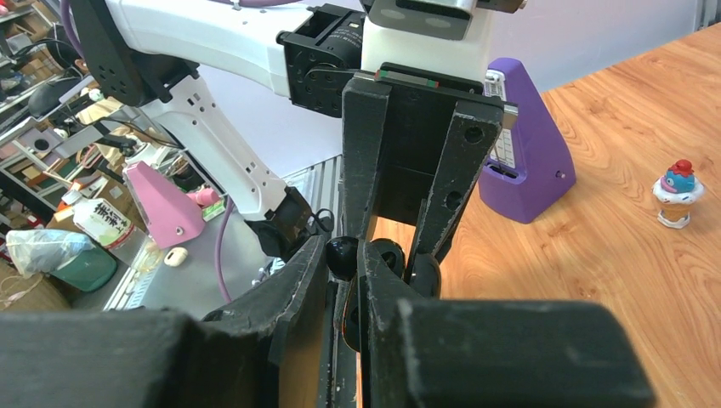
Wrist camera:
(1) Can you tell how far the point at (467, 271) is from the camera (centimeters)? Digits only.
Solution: 47.3
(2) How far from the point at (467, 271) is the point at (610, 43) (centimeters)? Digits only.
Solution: 55.7
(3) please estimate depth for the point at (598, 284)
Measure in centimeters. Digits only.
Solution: 38.9
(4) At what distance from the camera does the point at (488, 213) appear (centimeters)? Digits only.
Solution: 52.7
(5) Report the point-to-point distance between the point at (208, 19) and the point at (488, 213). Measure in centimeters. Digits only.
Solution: 42.2
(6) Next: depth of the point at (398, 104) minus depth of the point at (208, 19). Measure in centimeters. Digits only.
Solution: -11.5
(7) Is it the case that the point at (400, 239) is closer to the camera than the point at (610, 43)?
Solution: Yep.
